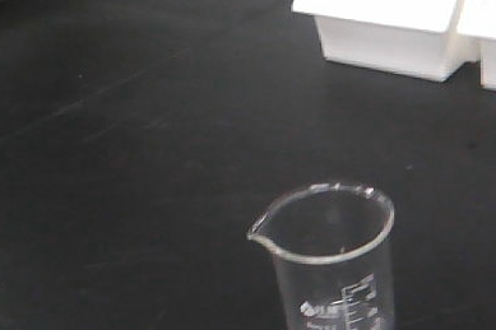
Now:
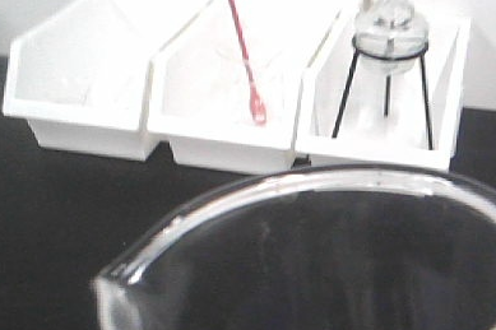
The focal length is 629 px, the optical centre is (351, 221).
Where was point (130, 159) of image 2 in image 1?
[425, 78]
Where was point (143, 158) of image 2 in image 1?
[441, 78]
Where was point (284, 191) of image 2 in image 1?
moved
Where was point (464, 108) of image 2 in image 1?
out of view
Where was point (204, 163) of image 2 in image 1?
out of view
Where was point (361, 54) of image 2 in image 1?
out of view
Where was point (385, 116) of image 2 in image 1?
out of view
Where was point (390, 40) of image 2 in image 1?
out of view
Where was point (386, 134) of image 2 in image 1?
out of view
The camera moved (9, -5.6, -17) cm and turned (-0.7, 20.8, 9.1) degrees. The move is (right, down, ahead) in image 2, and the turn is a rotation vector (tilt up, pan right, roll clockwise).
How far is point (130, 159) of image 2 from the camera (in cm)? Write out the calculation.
In image 1: (425, 78)
Lens distortion: small
Corrected for the turn = (425, 78) rotated by (0.7, -20.8, -9.1) degrees = (168, 74)
Shift in y = 74 - 159 = -85 px
Pixels from centre = 74 - 221 = -147 px
Depth = (focal length * move down - pixels from centre * move ahead) / shift = (629 * (-5.6) - (-147) * (-17)) / (-85) = (-3522.4 - 2499) / (-85) = -6021.4 / (-85) = 70.8 cm
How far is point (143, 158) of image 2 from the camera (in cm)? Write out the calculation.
In image 1: (441, 78)
Lens distortion: small
Corrected for the turn = (441, 78) rotated by (0.7, -20.8, -9.1) degrees = (185, 73)
Shift in y = 73 - 158 = -85 px
Pixels from centre = 73 - 221 = -148 px
Depth = (focal length * move down - pixels from centre * move ahead) / shift = (629 * (-5.6) - (-148) * (-17)) / (-85) = (-3522.4 - 2516) / (-85) = -6038.4 / (-85) = 71.0 cm
